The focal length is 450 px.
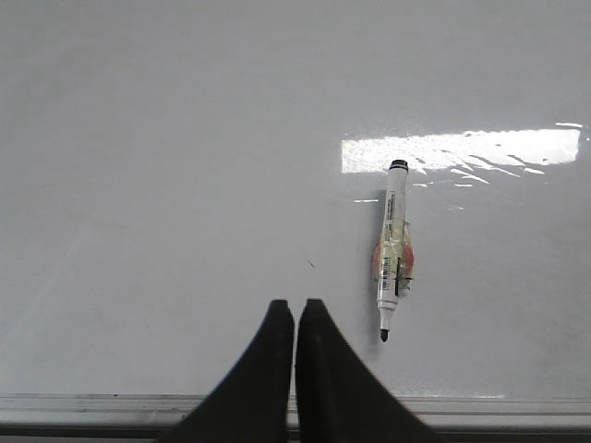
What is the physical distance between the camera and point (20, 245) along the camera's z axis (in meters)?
0.36

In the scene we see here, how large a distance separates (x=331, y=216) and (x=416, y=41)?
0.21 meters

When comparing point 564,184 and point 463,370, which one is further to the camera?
point 564,184

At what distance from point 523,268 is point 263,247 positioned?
0.651 ft

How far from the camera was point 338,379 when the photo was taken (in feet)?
0.26

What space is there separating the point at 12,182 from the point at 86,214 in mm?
73

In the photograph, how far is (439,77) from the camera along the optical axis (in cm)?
43.1

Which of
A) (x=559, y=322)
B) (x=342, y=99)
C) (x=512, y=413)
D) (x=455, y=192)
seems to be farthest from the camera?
(x=342, y=99)

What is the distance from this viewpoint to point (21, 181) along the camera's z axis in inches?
15.02

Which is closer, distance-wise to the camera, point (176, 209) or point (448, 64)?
point (176, 209)

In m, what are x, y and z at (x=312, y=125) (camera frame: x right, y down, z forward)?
(0.015, -0.069, 0.407)

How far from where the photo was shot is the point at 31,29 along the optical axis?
458 mm

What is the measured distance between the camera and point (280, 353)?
0.282ft

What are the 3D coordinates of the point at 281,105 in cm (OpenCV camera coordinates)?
(-1.4, -8.9, 41.8)

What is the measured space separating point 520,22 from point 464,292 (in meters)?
0.29

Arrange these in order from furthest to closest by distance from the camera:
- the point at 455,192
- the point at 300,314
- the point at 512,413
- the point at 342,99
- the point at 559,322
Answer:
the point at 342,99, the point at 455,192, the point at 559,322, the point at 512,413, the point at 300,314

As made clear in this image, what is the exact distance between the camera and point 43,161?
39.0 centimetres

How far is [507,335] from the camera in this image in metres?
0.33

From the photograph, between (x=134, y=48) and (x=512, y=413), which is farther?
(x=134, y=48)

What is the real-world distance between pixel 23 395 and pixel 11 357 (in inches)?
1.14

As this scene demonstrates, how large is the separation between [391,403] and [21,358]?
1.083 feet

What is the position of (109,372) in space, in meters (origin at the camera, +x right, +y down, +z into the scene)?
(-0.128, 0.116, 0.314)

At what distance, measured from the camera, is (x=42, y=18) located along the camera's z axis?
0.46 metres
